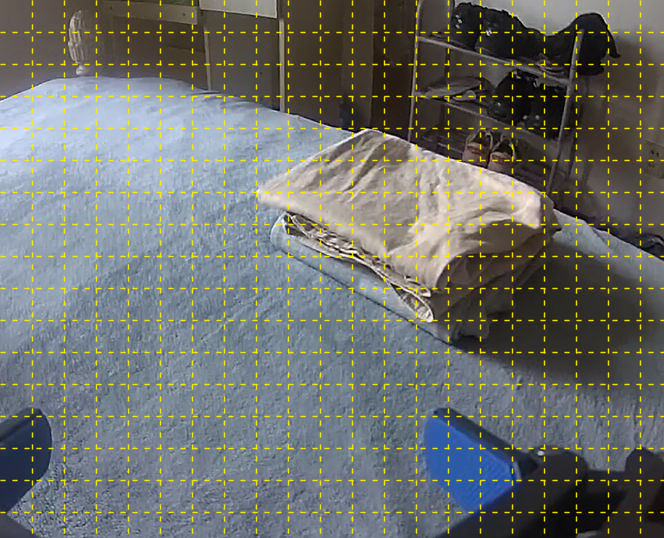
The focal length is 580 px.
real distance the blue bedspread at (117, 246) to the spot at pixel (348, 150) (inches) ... 10.3
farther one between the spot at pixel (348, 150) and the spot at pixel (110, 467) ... spot at pixel (348, 150)
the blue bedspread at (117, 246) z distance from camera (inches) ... 22.7
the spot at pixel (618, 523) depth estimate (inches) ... 2.8
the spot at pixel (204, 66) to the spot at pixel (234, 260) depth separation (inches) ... 39.1
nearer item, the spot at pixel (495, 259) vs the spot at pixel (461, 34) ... spot at pixel (495, 259)
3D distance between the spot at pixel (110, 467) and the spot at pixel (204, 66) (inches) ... 55.4
